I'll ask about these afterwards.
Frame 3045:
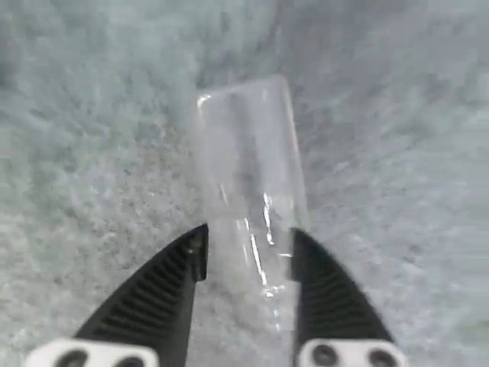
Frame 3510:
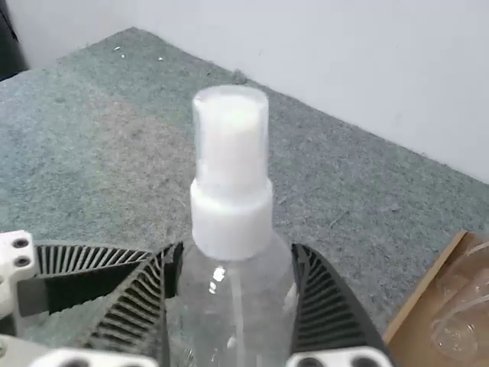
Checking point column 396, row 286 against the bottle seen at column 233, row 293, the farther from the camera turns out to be point column 396, row 286.
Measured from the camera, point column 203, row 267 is 112mm away.
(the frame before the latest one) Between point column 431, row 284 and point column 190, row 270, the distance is 142mm.
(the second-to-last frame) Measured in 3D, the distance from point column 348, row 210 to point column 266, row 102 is 67mm.
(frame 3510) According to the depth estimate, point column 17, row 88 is 491mm from the camera.
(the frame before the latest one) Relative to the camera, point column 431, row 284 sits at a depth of 188mm.
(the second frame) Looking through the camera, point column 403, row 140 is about 459mm away.
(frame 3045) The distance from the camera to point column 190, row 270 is 113mm.
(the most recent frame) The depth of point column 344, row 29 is 420mm.
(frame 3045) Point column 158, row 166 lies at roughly 164mm from the camera.
